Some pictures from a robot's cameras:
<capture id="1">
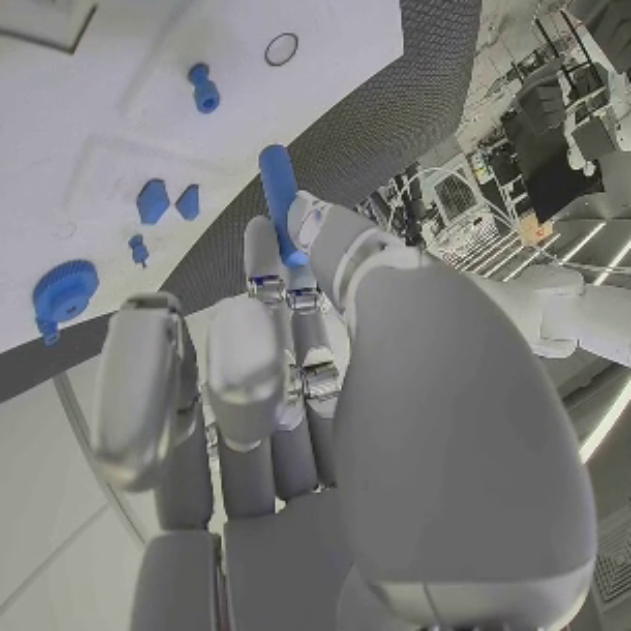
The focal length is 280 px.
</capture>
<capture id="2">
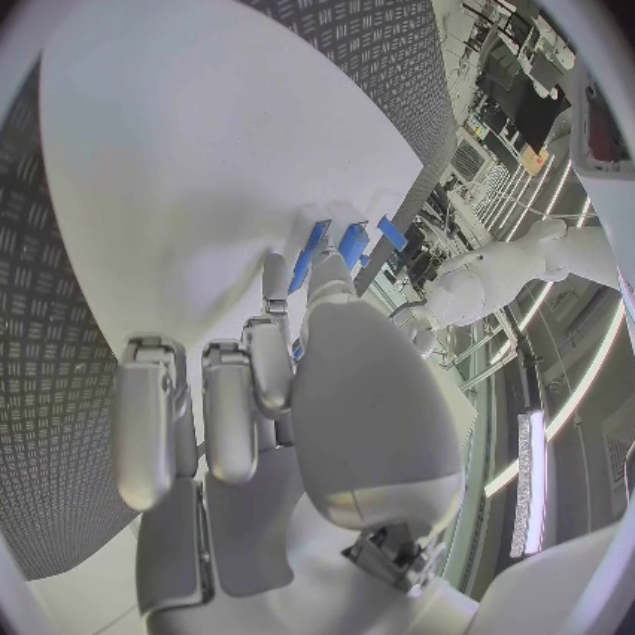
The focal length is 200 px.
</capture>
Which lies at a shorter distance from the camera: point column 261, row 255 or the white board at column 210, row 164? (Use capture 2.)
The white board at column 210, row 164
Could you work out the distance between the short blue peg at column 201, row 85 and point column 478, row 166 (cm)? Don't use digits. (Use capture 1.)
Three hundred twelve centimetres
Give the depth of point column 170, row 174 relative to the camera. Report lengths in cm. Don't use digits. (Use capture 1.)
Nineteen centimetres
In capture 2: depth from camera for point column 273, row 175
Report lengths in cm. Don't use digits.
Eight centimetres
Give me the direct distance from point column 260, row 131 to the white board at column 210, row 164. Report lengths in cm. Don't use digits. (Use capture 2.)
Two centimetres
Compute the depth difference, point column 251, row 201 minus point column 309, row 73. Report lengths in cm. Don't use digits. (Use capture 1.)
Fourteen centimetres
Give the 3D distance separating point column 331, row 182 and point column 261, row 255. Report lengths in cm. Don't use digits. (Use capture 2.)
Six centimetres
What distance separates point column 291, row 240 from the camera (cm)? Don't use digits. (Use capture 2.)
Thirteen centimetres
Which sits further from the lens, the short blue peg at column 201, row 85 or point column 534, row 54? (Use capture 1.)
Point column 534, row 54
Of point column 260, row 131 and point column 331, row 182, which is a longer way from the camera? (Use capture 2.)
Point column 331, row 182
